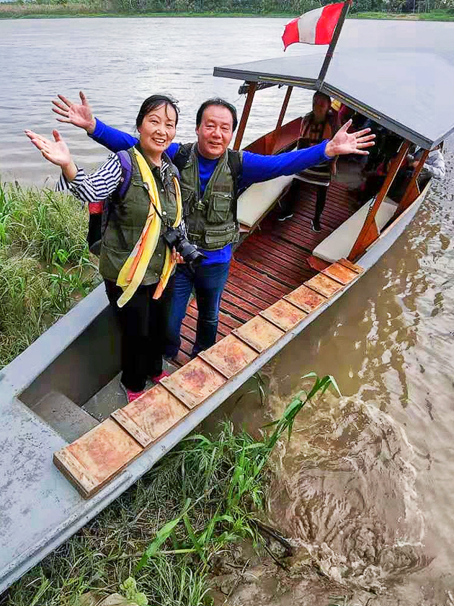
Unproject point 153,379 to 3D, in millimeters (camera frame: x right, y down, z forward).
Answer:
(-519, 524, 3206)

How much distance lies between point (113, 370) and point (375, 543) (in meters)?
2.01

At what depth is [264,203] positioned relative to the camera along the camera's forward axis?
5.02 m

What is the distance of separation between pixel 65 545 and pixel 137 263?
4.86ft

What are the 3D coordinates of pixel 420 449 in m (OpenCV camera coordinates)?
(1.46, 1.09, 3.64)

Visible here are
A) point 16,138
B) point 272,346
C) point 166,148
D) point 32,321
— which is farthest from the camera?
point 16,138

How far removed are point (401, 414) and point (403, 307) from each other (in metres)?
1.66

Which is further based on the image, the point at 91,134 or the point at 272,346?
the point at 272,346

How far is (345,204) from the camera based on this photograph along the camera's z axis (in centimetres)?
656

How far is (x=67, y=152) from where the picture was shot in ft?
6.29

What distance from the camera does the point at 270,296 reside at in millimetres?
4425

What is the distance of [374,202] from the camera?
432cm

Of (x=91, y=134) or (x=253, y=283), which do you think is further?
(x=253, y=283)

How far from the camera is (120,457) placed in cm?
223

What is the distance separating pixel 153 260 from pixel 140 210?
276 millimetres

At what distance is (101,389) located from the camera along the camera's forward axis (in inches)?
129

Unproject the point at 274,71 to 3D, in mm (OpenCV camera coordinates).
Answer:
(460, -2230, 4276)

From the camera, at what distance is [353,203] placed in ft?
21.7

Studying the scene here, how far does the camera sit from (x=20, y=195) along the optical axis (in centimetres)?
572

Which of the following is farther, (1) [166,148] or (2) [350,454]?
(2) [350,454]

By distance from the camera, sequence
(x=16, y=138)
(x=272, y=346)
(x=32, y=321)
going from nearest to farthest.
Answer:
(x=272, y=346) → (x=32, y=321) → (x=16, y=138)

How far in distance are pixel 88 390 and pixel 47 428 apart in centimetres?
82

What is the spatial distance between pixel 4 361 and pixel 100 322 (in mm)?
900
